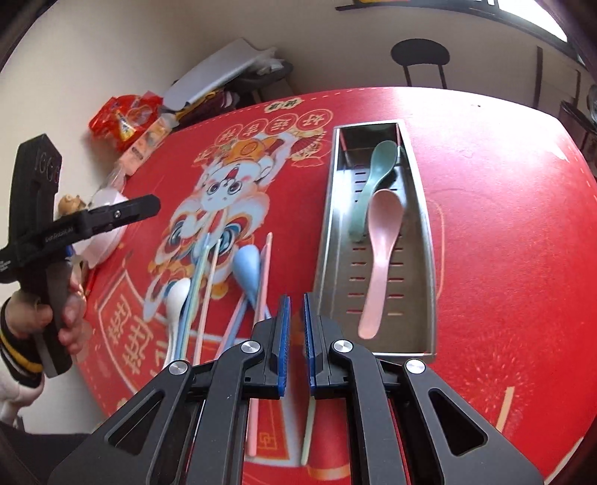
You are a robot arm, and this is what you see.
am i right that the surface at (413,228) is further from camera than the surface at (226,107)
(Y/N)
N

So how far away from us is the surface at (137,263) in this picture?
Roughly 37 cm.

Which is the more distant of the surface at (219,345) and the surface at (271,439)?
the surface at (219,345)

